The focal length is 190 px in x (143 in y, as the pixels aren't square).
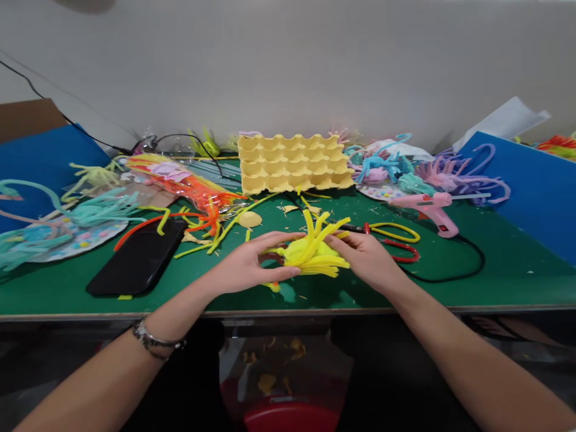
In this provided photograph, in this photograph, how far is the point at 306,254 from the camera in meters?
0.19

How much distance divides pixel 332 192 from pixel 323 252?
0.30m

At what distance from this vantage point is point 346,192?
0.47 metres

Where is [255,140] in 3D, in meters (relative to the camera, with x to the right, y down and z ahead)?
(-0.081, -0.247, 0.470)

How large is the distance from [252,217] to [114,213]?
0.26 meters

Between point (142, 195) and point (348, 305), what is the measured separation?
1.528 feet

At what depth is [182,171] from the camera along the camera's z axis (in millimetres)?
410

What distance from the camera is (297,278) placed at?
0.893ft

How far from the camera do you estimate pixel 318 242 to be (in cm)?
18.3

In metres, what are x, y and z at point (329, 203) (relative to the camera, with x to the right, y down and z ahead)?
(0.093, -0.038, 0.429)

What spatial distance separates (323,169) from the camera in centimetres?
45.8

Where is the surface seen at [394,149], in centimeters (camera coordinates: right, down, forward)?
(25.6, -21.2, 45.9)

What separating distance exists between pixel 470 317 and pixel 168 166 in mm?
1121

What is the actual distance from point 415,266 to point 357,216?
15.0cm

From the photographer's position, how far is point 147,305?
243mm

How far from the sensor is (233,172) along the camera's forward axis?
52.6 cm

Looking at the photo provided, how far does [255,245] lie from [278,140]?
391mm

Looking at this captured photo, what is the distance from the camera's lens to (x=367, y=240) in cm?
22.4
